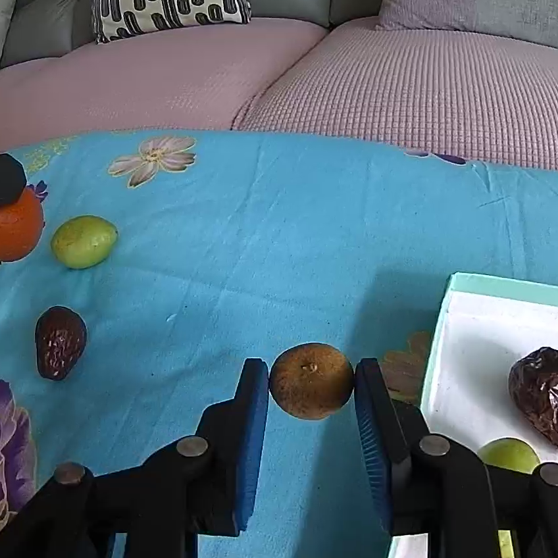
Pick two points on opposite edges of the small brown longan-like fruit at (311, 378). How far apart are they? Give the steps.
True span ≈ 2.4 cm
Edges: (311, 343), (311, 419)
Span in pixels = 419 - 343 = 76 px
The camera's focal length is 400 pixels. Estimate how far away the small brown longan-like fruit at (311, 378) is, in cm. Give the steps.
Depth = focal length * true span / span in pixels = 400 * 2.4 / 76 = 12.6 cm
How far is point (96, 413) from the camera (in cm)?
18.9
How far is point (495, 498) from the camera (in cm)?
6.6
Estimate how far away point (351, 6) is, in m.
0.75
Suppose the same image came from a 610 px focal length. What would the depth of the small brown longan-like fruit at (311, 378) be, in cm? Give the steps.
Depth = focal length * true span / span in pixels = 610 * 2.4 / 76 = 19.3 cm
